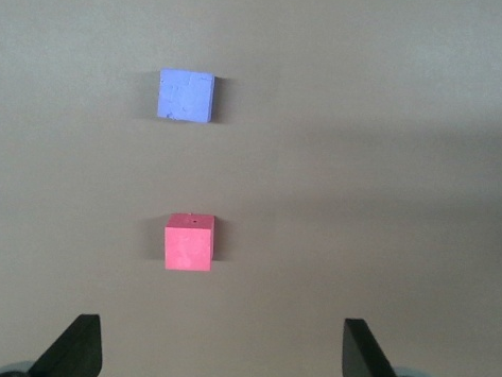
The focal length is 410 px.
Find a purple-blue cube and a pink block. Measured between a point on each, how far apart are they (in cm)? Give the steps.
Purple-blue cube: pixel (185, 97), depth ≈ 49.5 cm
Pink block: pixel (189, 232), depth ≈ 53.4 cm
Offset across the image ≈ 16.6 cm
Depth offset = 53.4 - 49.5 = 3.9 cm
Total distance = sqrt(offset across the image^2 + depth offset^2) = sqrt(16.6^2 + 3.9^2) = 17.1 cm
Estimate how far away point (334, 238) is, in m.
0.601
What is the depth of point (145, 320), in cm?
62.6
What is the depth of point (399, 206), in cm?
59.1
